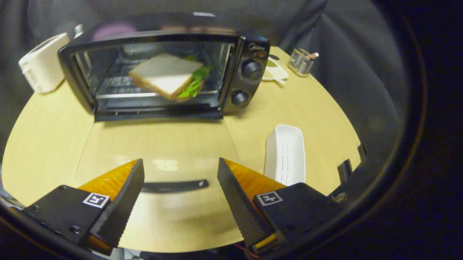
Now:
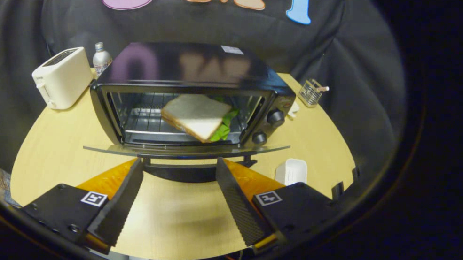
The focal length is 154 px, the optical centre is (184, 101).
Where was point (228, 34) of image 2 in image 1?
[208, 9]
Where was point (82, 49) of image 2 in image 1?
[64, 34]
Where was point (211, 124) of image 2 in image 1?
[180, 79]
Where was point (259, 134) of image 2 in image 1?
[239, 93]
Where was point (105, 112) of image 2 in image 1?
[73, 75]
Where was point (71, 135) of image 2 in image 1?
[54, 114]
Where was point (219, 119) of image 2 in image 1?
[189, 75]
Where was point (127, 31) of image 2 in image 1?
[108, 15]
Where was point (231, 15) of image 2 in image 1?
out of view
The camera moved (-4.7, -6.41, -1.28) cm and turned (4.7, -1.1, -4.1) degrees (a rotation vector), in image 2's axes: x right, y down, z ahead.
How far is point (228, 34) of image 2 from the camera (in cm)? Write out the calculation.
Match in image 1: (208, 9)
Lens distortion: too large to triangulate
Depth ≈ 57.5 cm
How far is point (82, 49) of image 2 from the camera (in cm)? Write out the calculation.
Match in image 1: (64, 34)
Lens distortion: too large to triangulate
Depth ≈ 42.8 cm
